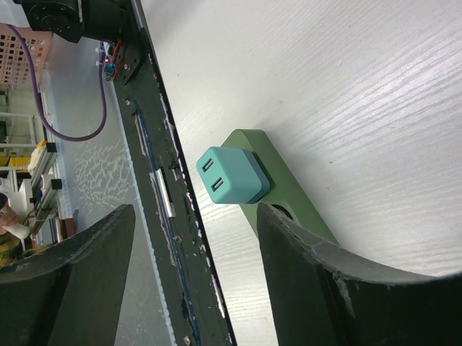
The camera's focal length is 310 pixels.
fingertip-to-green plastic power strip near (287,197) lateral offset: right: 7.1 centimetres
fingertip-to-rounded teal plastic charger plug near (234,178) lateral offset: right: 2.8 centimetres
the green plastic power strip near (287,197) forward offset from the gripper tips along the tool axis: 5.7 centimetres
